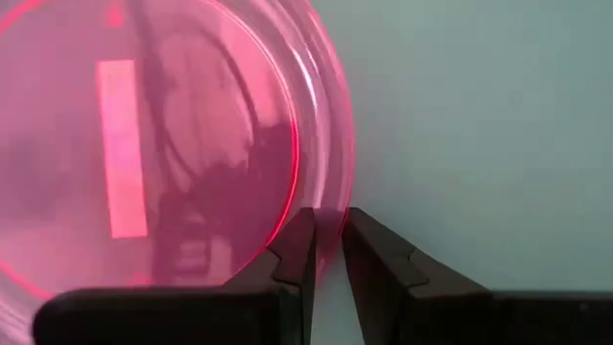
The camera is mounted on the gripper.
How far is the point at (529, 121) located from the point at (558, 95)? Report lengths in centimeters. 1.2 cm.
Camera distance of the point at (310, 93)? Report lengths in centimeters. 12.0 cm.
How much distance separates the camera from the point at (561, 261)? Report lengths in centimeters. 10.2 cm.
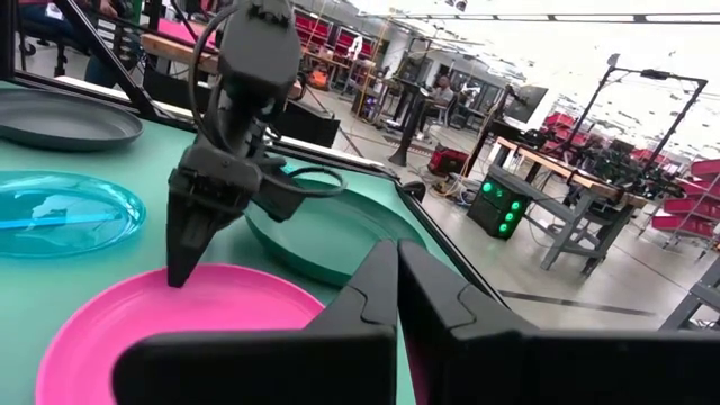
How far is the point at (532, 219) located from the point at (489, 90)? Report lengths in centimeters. 195.9 cm.
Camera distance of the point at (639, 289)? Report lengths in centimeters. 368.9 cm.
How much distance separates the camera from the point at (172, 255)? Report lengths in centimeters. 29.3 cm.
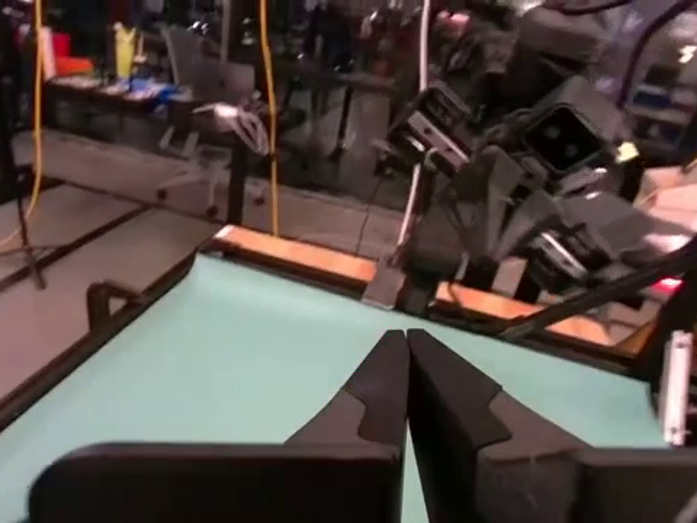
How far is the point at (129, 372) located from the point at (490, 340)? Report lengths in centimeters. 50.3 cm.
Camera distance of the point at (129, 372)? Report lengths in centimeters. 54.2 cm.
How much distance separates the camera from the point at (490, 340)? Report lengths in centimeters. 72.0 cm.
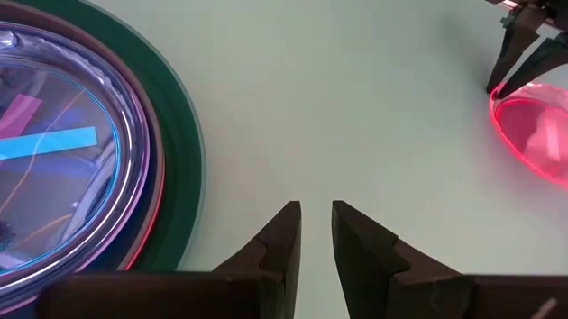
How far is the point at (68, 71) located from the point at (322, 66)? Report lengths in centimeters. 19.6 cm.
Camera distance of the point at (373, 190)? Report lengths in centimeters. 24.9 cm.
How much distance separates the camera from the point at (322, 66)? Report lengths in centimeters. 27.5 cm.
